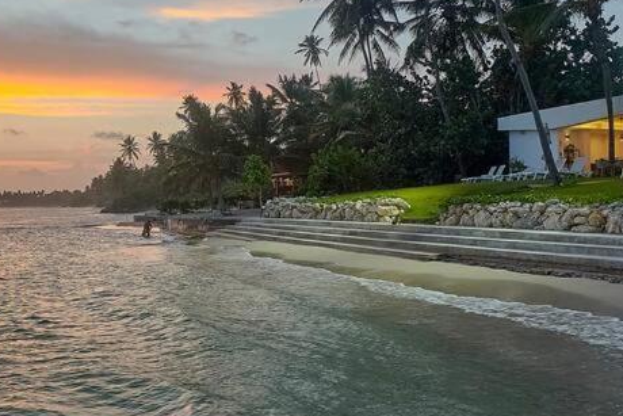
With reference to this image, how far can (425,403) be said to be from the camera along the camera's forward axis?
6093mm

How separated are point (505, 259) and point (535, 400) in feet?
36.2

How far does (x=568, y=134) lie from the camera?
102 feet

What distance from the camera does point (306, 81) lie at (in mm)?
57977

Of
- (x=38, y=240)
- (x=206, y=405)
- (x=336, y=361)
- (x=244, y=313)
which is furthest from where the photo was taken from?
(x=38, y=240)

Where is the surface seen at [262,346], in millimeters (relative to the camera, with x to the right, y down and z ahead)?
(-625, 1682, 8688)

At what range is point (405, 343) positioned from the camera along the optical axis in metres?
8.49

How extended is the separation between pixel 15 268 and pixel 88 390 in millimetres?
15849

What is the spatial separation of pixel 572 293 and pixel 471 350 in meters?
4.58

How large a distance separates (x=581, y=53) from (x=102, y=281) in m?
37.3

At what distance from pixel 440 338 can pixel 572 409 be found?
9.81 feet

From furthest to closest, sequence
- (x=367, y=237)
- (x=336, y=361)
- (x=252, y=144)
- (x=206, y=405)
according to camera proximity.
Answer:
1. (x=252, y=144)
2. (x=367, y=237)
3. (x=336, y=361)
4. (x=206, y=405)

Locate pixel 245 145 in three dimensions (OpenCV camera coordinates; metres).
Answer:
(-5.48, -5.24, 56.24)

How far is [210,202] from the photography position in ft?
208

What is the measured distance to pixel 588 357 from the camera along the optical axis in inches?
298

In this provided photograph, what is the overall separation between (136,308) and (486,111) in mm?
28236

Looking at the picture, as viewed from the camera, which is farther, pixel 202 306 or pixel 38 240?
pixel 38 240

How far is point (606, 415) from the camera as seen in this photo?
5.64 metres

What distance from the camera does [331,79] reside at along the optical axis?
47.8 m

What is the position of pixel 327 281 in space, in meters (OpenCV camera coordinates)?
(0.31, 1.54, 15.07)

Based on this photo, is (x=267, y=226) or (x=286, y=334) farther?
(x=267, y=226)

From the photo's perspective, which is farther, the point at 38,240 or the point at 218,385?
the point at 38,240

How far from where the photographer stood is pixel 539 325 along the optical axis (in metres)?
9.39
